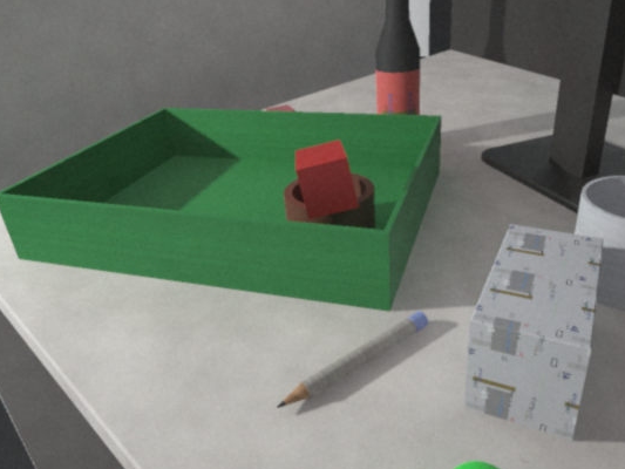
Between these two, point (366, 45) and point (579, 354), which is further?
point (366, 45)

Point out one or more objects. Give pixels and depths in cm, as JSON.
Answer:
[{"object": "block", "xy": [325, 179], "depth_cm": 46.4}, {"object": "box", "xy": [535, 330], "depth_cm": 30.2}, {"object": "monitor", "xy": [606, 48], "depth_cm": 54.2}]

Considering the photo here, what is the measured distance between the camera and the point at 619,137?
74.0 cm

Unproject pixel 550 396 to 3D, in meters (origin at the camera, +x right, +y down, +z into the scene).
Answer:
(0.141, 0.096, 0.313)

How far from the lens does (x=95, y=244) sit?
52.7 centimetres

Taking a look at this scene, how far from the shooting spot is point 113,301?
49.3 centimetres

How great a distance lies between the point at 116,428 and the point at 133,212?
19.7 cm

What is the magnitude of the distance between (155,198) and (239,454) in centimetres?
41.7

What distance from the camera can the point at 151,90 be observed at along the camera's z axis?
3.534ft

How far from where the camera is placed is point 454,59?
4.132ft

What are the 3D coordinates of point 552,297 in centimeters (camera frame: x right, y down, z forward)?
(14.9, 3.9, 32.7)

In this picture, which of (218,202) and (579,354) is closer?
(579,354)

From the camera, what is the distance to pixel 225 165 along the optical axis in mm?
759

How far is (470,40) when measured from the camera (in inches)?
31.23

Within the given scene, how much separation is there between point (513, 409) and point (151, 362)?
26.3 cm

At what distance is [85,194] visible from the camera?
65.0cm

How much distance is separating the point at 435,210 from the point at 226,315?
26.8 centimetres
